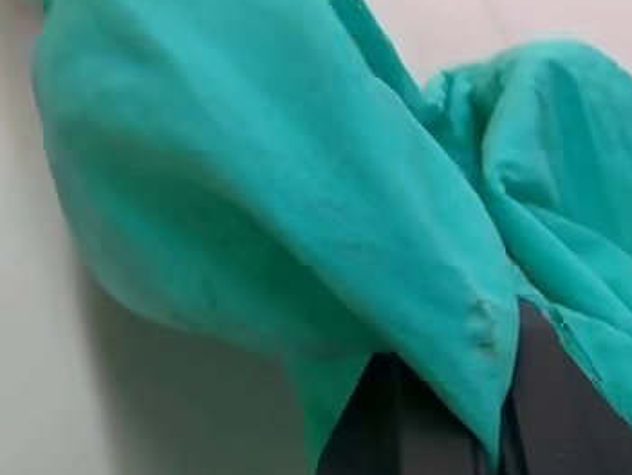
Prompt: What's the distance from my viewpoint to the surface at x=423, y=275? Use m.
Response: 0.069 metres

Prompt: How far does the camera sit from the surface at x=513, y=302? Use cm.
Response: 7.3 centimetres

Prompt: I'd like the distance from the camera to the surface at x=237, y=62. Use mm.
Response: 83 millimetres

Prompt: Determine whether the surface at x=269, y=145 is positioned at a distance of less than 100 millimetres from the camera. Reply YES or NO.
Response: YES

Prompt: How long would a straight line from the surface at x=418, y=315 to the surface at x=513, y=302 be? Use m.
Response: 0.012 metres

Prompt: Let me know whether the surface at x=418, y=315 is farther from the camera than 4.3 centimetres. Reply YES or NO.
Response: YES

